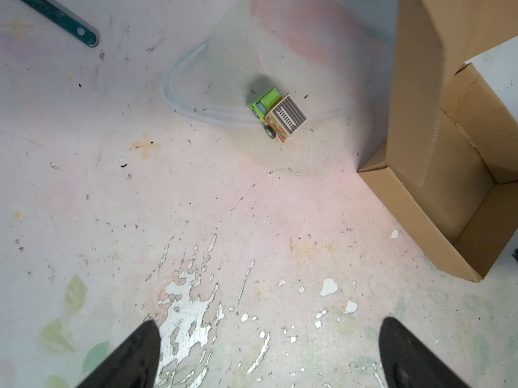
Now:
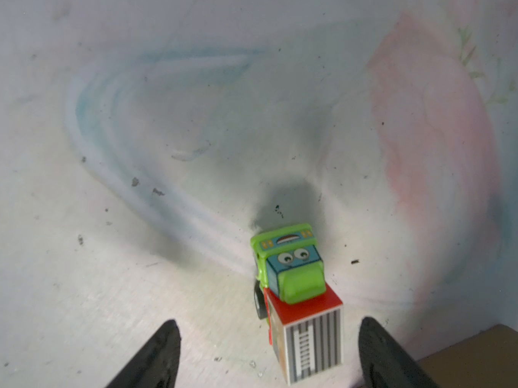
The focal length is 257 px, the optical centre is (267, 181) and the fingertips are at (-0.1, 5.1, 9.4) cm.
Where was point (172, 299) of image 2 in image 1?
[234, 151]
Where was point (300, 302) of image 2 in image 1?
[273, 103]
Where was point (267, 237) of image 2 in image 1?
[254, 103]
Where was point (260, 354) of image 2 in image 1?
[289, 162]
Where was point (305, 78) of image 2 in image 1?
[230, 36]
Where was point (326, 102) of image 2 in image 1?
[244, 39]
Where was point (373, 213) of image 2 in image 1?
[298, 70]
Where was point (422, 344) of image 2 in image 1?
[381, 123]
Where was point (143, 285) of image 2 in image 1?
[220, 149]
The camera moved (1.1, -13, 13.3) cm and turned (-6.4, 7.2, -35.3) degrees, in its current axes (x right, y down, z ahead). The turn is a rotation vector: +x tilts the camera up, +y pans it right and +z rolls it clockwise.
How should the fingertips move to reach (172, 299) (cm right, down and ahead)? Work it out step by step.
Same point in image 1: (234, 151)
Lens distortion: small
Corrected for the turn = (234, 151) rotated by (6.4, -7.2, 35.3) degrees = (235, 98)
Parallax in y = 98 - 299 = -201 px
Pixels from centre = 98 - 181 = -83 px
Depth = (focal length · move down - pixels from centre · move ahead) / parallax = (257 · (-13) - (-83) · 13.3) / (-201) = (-3341 - (-1103.9)) / (-201) = -2237.1 / (-201) = 11.1 cm
Right of the camera ≈ -4.1 cm
Down from the camera ≈ 4.7 cm
From the fingertips = (right, down, depth) - fingertips = (-4.1, 4.7, 11.1) - (-0.1, 5.1, 9.4) = (-4.0, -0.4, 1.7) cm
Between the fingers? no
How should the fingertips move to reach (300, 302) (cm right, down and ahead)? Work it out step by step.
Same point in image 1: (273, 103)
Lens distortion: small, but non-square pixels can throw off triangulation
Depth by eye ≈ 10.1 cm
Right of the camera ≈ 1.3 cm
Down from the camera ≈ 4.4 cm
From the fingertips = (right, down, depth) - fingertips = (1.3, 4.4, 10.1) - (-0.1, 5.1, 9.4) = (1.4, -0.7, 0.7) cm
Between the fingers? maybe
